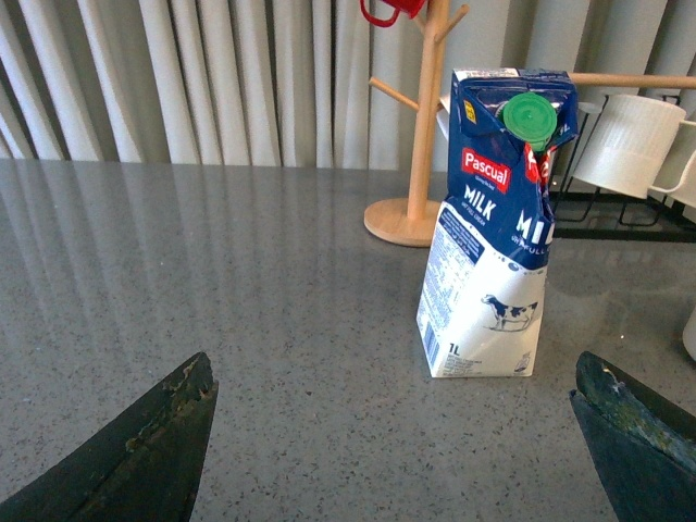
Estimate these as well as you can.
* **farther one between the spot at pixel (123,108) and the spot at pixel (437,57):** the spot at pixel (123,108)
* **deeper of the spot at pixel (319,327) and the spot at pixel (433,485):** the spot at pixel (319,327)
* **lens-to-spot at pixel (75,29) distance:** 667 mm
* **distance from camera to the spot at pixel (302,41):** 653 mm
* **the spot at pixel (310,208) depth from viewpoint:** 600 mm
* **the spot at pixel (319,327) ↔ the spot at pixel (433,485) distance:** 160 mm
